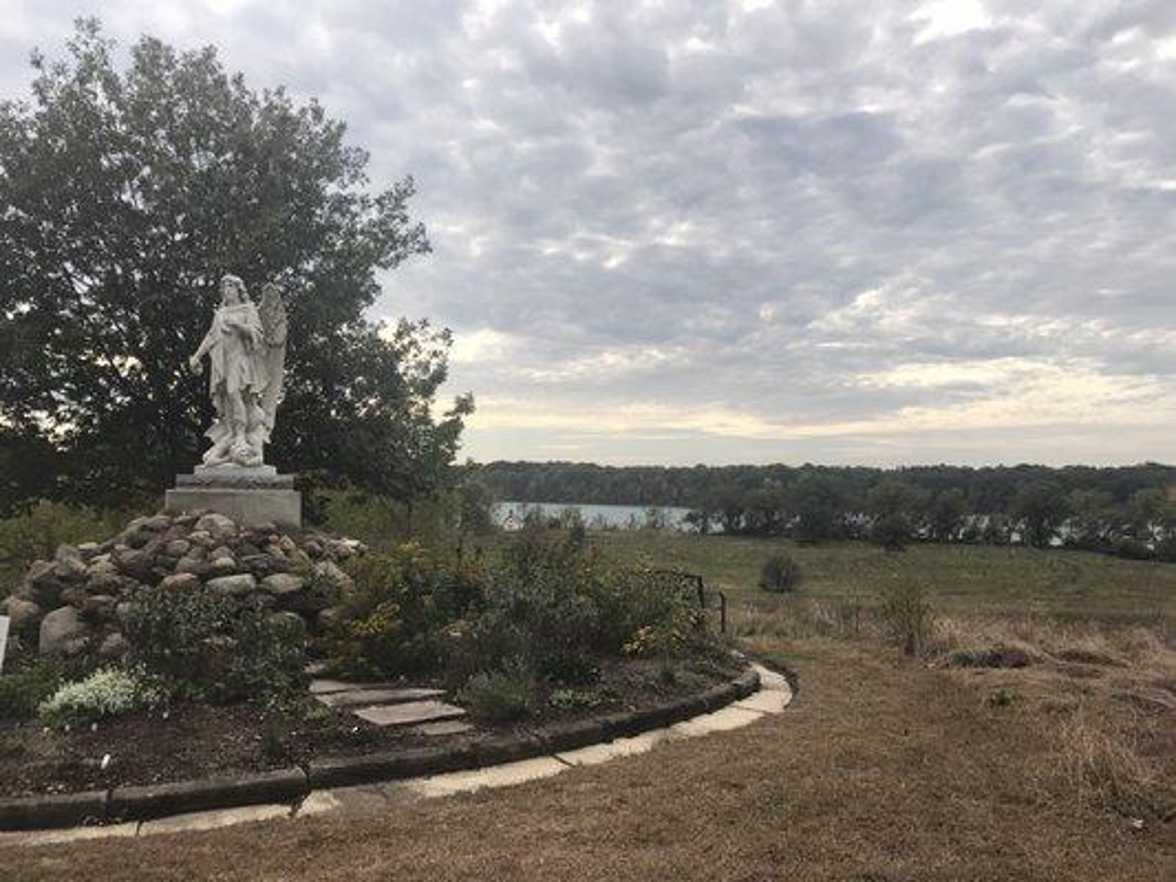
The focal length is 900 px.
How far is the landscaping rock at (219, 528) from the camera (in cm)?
876.6
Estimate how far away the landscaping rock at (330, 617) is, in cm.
778.7
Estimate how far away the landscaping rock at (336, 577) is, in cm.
833.6
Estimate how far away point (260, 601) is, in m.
7.78
